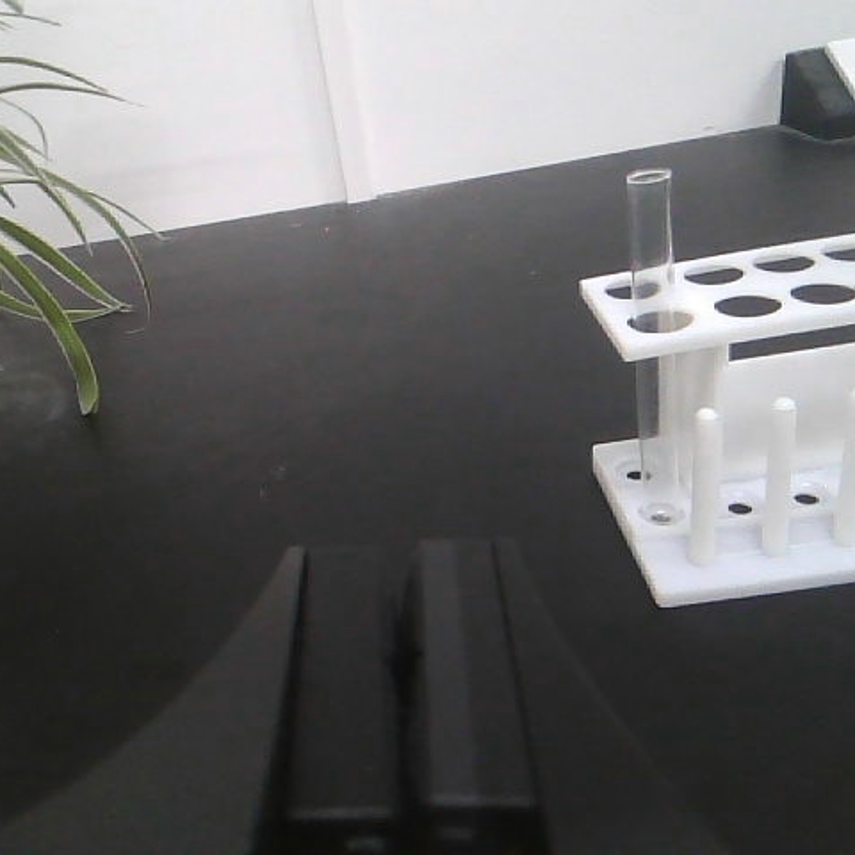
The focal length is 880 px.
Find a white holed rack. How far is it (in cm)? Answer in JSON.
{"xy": [829, 464], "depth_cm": 35.9}
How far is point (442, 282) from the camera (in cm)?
64.8
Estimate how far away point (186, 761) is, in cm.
7.2
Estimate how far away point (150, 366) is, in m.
0.590
